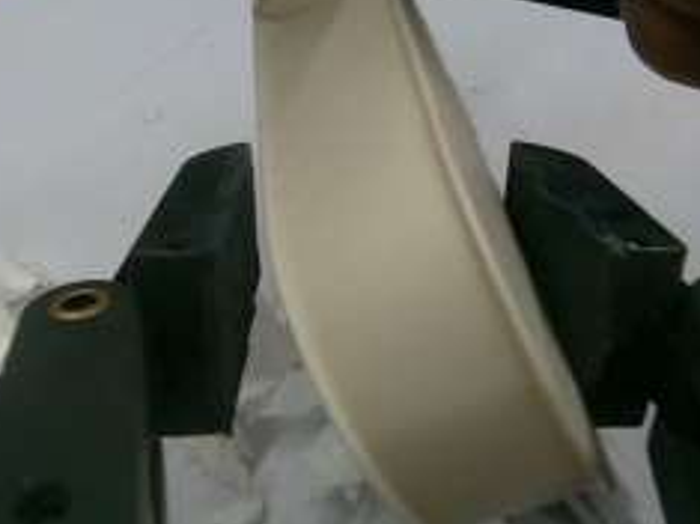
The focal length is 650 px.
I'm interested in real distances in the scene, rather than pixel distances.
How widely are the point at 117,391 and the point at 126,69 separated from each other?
325 millimetres

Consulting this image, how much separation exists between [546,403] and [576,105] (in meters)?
0.298

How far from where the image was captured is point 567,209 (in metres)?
0.090

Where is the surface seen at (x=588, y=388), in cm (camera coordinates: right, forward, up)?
(3.2, 8.8, -1.7)

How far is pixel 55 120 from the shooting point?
317 mm

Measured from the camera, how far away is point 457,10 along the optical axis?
410mm

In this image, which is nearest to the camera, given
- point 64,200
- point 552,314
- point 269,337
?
point 552,314

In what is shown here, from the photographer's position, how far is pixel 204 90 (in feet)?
1.108

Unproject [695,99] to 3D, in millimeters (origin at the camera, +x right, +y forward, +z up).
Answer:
(186, 344, 87)

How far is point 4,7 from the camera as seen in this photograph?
1.305 ft

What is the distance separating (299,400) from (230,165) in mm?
119

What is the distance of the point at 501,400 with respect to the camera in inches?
3.03

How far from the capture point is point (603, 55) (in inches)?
14.78

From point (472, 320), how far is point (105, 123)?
0.941 ft

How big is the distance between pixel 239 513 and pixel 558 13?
36.5cm

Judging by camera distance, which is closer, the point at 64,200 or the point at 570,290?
the point at 570,290

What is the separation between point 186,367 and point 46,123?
0.912 ft

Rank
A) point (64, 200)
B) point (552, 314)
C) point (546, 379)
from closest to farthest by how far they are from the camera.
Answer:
point (546, 379)
point (552, 314)
point (64, 200)

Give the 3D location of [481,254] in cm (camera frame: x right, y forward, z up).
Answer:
(1.5, 7.5, 0.1)

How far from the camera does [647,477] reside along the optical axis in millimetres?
199

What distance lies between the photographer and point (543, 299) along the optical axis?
98mm

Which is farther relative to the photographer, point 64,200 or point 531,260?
point 64,200
